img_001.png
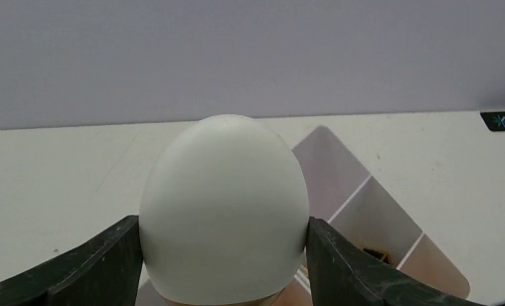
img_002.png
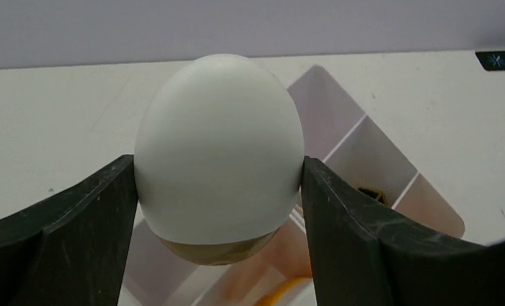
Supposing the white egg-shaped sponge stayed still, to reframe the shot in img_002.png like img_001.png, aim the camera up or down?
Up

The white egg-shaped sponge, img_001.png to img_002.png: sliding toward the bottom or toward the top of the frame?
Toward the top

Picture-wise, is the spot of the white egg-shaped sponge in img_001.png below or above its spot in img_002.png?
Below

